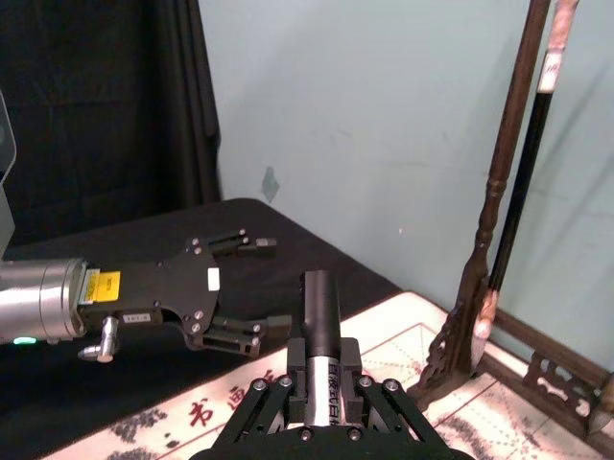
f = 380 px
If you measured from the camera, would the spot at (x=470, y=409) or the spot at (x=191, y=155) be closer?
The spot at (x=470, y=409)

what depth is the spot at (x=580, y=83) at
11.4 in

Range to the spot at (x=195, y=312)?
10.3 in

